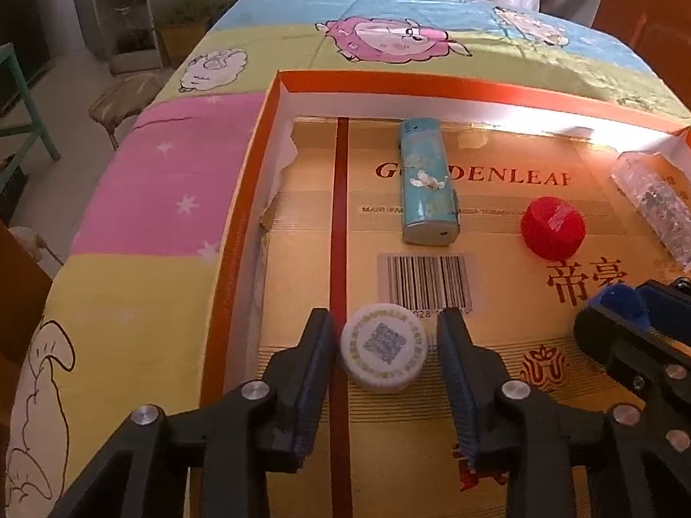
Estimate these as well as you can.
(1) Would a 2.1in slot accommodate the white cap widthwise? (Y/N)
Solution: Y
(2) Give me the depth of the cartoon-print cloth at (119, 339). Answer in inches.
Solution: approximately 4.5in
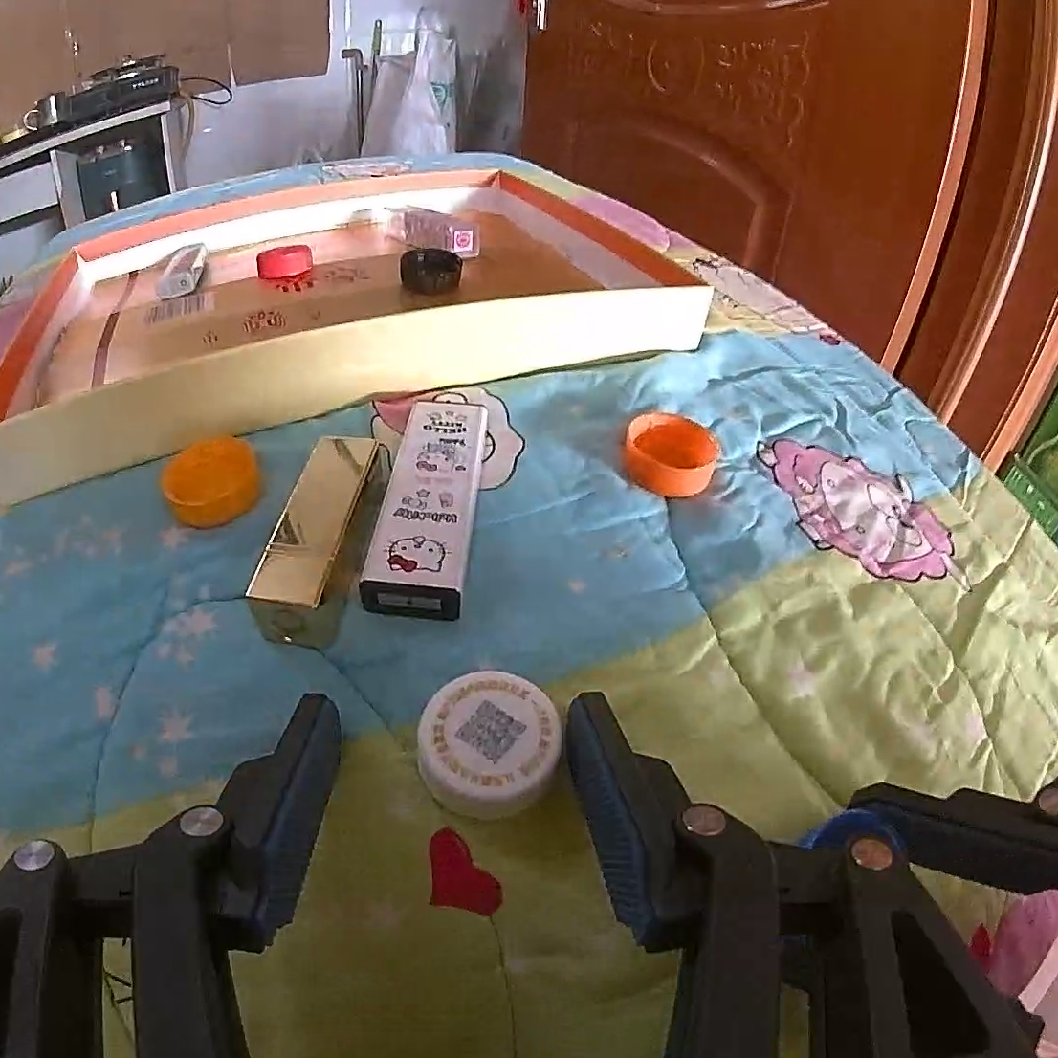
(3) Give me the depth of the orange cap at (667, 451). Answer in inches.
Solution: approximately 7.1in
